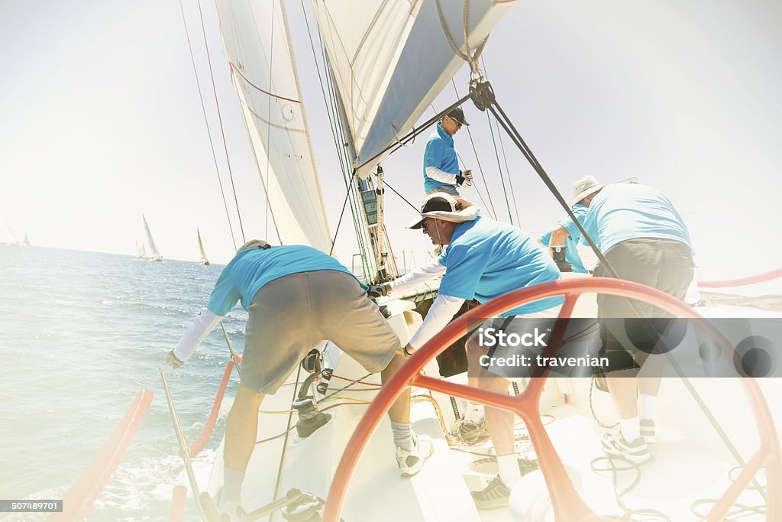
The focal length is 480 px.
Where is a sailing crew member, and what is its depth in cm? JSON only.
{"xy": [479, 280], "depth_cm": 197.3}
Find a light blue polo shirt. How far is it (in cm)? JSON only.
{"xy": [264, 271], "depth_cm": 186.8}
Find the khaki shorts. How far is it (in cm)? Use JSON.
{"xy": [311, 325], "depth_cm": 178.9}
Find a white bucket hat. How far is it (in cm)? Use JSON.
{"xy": [445, 209], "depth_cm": 211.0}
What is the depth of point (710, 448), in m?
2.029
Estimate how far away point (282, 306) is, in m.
1.737
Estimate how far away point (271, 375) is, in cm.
176.3
